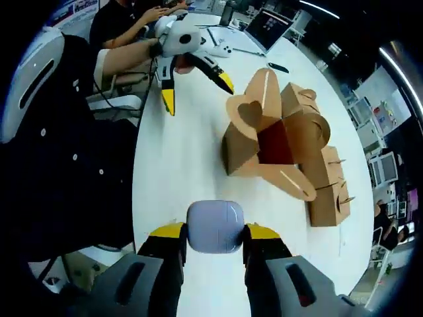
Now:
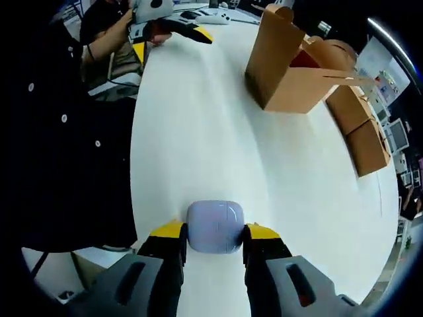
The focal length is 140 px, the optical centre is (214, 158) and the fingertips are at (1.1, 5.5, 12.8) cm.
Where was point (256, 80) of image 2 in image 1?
[228, 149]
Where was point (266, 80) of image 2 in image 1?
[233, 157]
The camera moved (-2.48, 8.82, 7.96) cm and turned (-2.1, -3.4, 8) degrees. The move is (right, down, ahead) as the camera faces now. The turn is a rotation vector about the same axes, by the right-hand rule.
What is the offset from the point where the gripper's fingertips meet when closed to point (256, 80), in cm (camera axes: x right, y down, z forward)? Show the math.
In image 1: (228, 149)
Lens distortion: too large to triangulate
Depth by eye ≈ 18.2 cm
Right of the camera ≈ 6.4 cm
Down from the camera ≈ -12.0 cm
Offset = (right, down, depth) - fingertips = (6.4, -12.0, 18.2) - (1.1, 5.5, 12.8) = (5.3, -17.5, 5.4) cm
Would closing now pinch that exact spot? no
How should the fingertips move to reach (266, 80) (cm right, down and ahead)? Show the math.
In image 1: (233, 157)
Lens distortion: too large to triangulate
Depth by eye ≈ 15.7 cm
Right of the camera ≈ 7.0 cm
Down from the camera ≈ -10.6 cm
Offset = (right, down, depth) - fingertips = (7.0, -10.6, 15.7) - (1.1, 5.5, 12.8) = (5.9, -16.1, 2.9) cm
Would closing now pinch that exact spot? no
